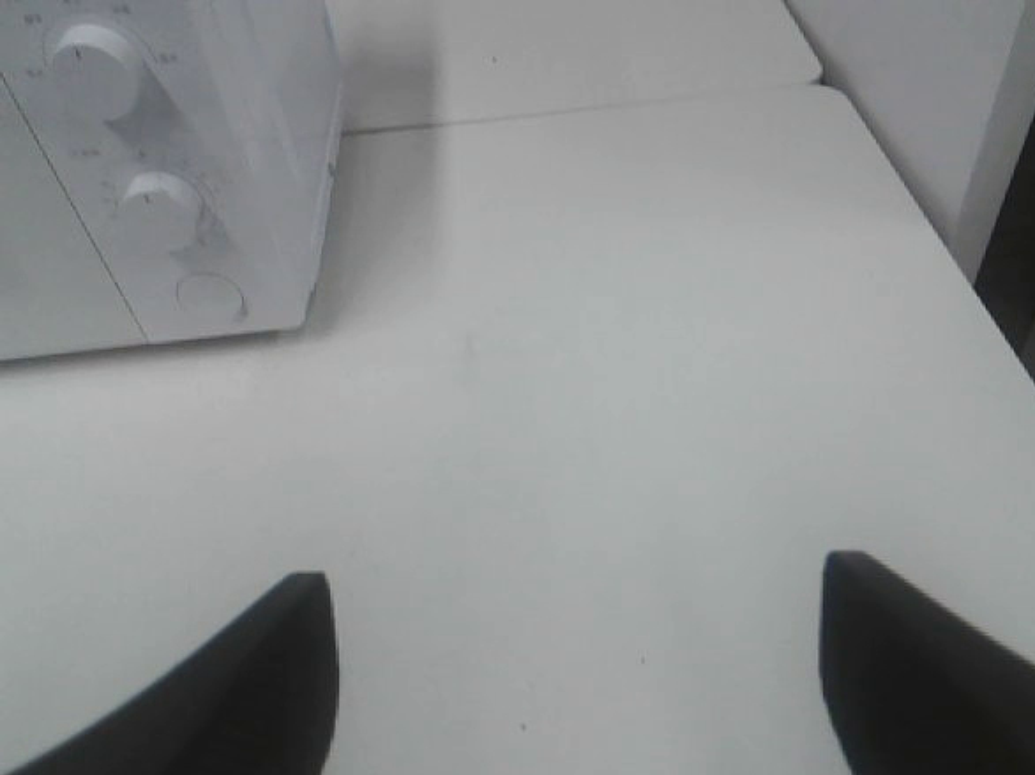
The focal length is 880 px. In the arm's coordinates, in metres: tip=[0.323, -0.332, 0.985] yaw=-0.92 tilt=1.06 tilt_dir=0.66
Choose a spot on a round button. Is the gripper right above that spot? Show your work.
Round button: at (96, 62)
Where the gripper would land: below the image
Gap right in the image ≈ -0.207 m
Gap up in the image ≈ 0.319 m
Image right, in the arm's axes = (cos(yaw), sin(yaw)) = (cos(-0.92), sin(-0.92)) = (0.606, -0.796)
Image up, in the arm's axes = (-sin(yaw), cos(yaw)) = (0.796, 0.606)
Move = gap right * image right + gap up * image up = -0.207 * (0.606, -0.796) + 0.319 * (0.796, 0.606) = (0.128, 0.358) m
Goal = tip + move = (0.323, -0.332) + (0.128, 0.358) = (0.451, 0.026) m
Length of the move = sqrt(0.128^2 + 0.358^2) = 0.380 m
Lined up (within 0.02 m)? 0.380 >= 0.02, so no
